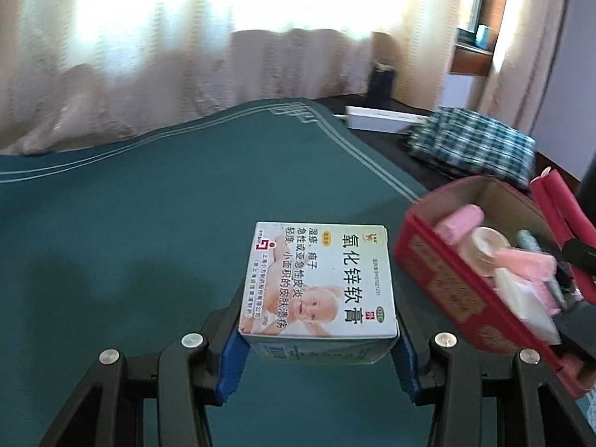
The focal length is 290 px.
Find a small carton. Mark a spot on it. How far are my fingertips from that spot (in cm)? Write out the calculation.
Where the fingertips would meet: at (318, 283), depth ≈ 13.1 cm
Small carton: at (318, 301), depth ≈ 9.0 cm
Ahead = object depth − fingertip depth = 9.0 − 13.1 = -4.1 cm
Right of the fingertips ≈ 0.0 cm
Down from the fingertips ≈ -0.5 cm
Straight-line distance = √(ahead² + right² + down²) = √((-4.1)² + 0.0² + (-0.5)²) = 4.1 cm
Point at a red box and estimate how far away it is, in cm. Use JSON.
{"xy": [467, 299], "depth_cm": 21.5}
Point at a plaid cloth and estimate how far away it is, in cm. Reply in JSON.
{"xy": [461, 142], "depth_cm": 42.4}
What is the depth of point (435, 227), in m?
0.33
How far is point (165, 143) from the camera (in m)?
0.42
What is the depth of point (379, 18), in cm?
57.5
